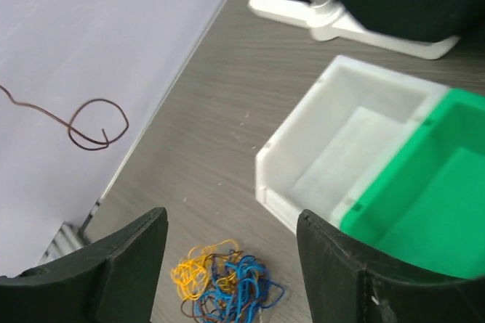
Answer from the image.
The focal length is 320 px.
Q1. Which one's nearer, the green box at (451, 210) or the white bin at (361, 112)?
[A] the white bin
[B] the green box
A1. B

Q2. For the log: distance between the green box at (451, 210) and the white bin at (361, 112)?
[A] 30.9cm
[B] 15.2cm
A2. B

